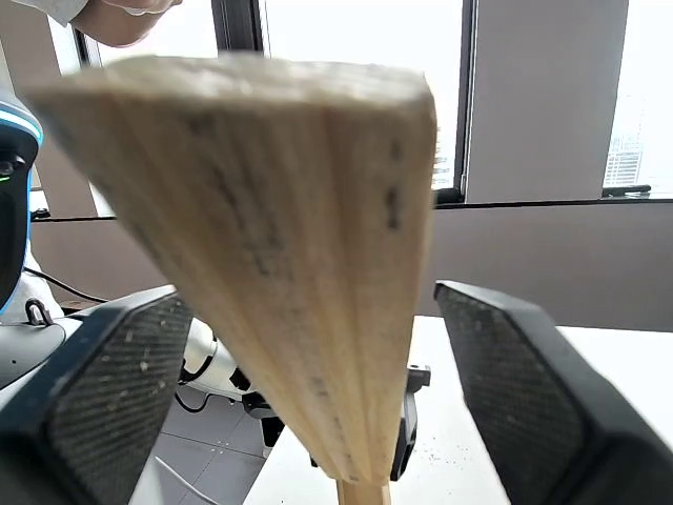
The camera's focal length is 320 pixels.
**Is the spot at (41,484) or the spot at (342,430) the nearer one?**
the spot at (41,484)

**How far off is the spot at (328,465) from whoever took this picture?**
11.9 centimeters

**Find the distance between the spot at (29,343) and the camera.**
20.9 centimeters

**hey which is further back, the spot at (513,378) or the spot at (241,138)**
the spot at (513,378)

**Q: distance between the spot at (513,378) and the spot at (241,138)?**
6.8 centimeters

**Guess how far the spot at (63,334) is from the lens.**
22.9 centimeters

